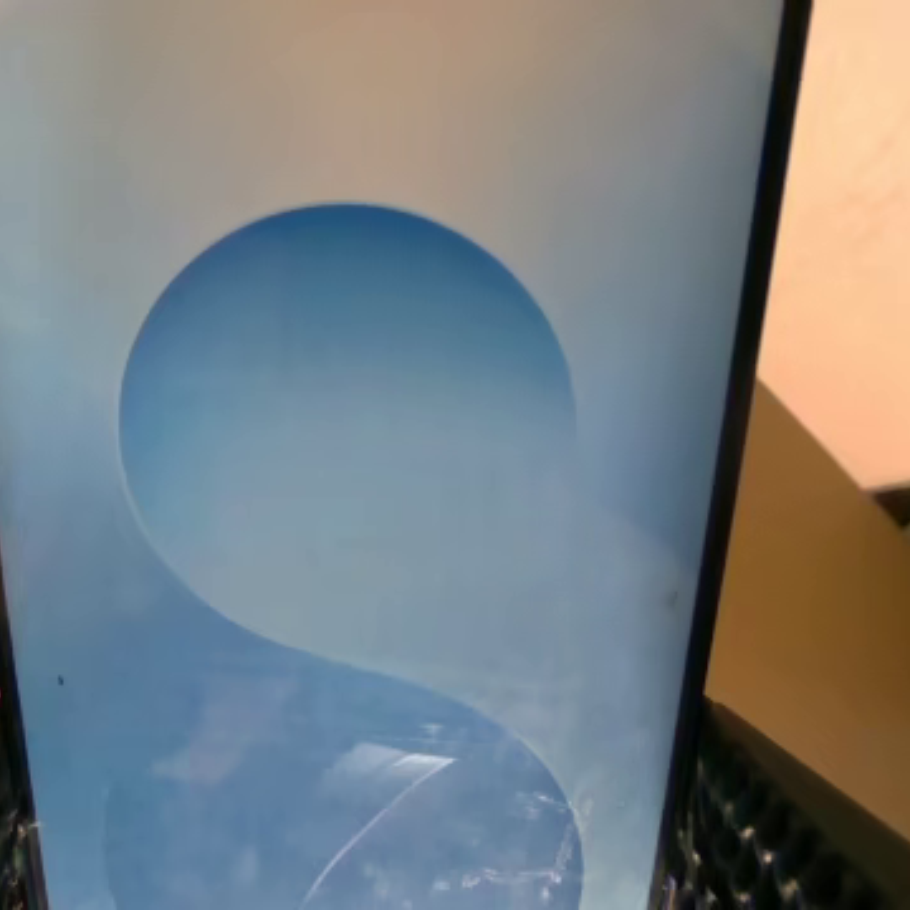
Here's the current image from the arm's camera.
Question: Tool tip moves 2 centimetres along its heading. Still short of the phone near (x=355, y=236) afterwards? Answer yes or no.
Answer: No.

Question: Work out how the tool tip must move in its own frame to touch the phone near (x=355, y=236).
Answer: 0.1 centimetres right; 5.7 centimetres up; 0.7 centimetres forward.

